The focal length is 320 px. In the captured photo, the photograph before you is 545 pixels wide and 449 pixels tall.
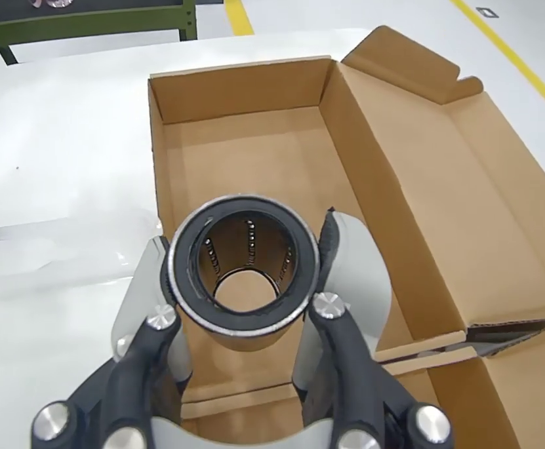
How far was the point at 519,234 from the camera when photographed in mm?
368

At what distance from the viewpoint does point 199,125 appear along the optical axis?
15.26 inches

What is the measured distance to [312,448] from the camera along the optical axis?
58 mm

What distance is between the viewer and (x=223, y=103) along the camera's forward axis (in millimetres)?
379

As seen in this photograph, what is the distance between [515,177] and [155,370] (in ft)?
1.577

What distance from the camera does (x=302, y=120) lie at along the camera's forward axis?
1.325 ft

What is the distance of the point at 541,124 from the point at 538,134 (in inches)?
3.60

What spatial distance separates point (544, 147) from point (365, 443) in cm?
177.2

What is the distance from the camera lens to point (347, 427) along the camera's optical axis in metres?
0.060

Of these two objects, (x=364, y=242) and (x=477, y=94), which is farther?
(x=477, y=94)

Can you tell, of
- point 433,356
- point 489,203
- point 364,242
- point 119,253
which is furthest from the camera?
point 489,203

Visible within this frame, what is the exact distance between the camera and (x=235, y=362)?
0.262 meters

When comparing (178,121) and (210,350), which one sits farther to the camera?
(178,121)

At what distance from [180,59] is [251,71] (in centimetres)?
16.3

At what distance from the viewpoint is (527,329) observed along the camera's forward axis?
0.208 meters

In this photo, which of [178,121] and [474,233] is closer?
[474,233]

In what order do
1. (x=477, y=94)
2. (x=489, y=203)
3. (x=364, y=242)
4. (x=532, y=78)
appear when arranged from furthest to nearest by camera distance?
1. (x=532, y=78)
2. (x=477, y=94)
3. (x=489, y=203)
4. (x=364, y=242)

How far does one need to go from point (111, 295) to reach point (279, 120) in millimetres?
279

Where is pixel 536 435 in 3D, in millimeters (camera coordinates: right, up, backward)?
(181, -144, -201)

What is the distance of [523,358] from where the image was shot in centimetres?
23.5

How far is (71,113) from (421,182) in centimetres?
42.2

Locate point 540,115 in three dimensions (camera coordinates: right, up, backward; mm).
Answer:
(1244, 508, -1461)

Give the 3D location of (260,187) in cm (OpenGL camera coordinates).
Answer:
(-1.7, 4.1, -35.2)
